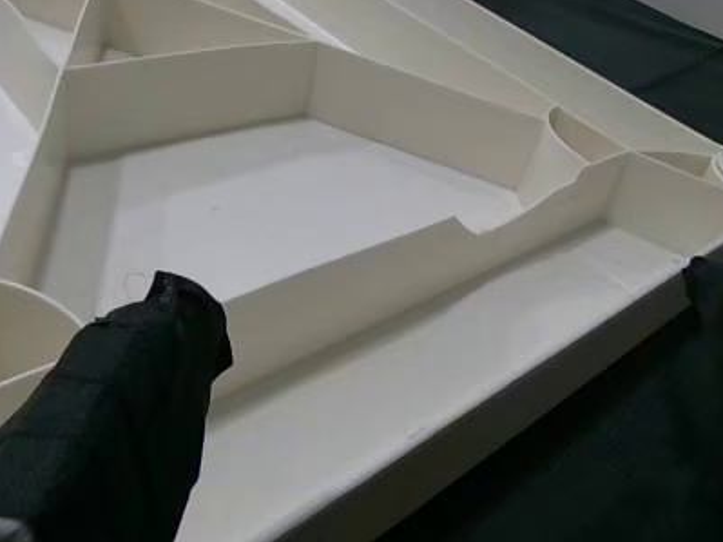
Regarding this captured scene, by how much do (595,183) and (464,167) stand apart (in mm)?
55

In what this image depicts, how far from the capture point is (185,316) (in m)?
0.093

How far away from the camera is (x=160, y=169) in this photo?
25.6cm

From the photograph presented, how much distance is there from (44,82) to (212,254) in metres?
0.085

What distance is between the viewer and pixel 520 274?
9.60 inches

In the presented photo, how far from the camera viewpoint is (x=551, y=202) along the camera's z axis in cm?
25.1

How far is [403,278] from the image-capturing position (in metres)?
0.211

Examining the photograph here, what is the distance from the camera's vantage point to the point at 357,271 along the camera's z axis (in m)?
0.196

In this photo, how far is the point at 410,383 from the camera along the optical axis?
202mm

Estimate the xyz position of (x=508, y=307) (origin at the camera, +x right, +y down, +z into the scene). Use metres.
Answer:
(0.046, 0.012, 0.232)

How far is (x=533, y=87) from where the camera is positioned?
342 mm

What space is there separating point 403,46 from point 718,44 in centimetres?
32.8

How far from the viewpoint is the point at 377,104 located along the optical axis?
299 millimetres

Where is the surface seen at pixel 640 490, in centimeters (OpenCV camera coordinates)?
(7.1, 5.5, 18.6)

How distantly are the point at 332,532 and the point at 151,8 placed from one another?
239 mm

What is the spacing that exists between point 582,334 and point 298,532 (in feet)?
0.297

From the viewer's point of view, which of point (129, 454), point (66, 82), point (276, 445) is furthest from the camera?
point (66, 82)

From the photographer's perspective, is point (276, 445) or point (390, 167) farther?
point (390, 167)

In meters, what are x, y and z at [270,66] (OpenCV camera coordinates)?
(-0.035, -0.079, 0.287)

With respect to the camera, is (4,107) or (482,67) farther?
(482,67)

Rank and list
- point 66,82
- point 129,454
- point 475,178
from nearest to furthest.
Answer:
point 129,454
point 66,82
point 475,178

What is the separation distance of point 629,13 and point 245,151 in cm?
40.7

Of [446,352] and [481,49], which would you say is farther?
[481,49]
